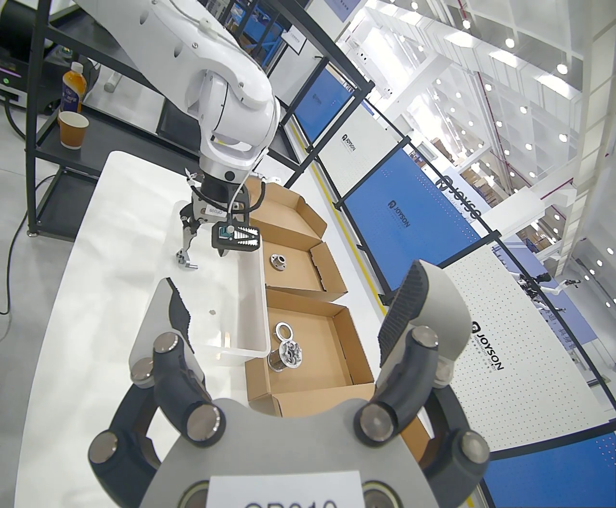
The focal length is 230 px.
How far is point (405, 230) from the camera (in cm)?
292.3
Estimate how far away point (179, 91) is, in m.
0.294
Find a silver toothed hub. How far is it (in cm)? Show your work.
Pixel: (287, 355)
Edges: (281, 342), (287, 367)
Size in pixels = √((287 − 281)² + (367 − 342)²) = 26 px
Actual size ≈ 4.7 cm
Depth = focal length × actual size ÷ size in pixels = 230 × 4.7 ÷ 26 = 41.6 cm
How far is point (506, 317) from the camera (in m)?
1.740
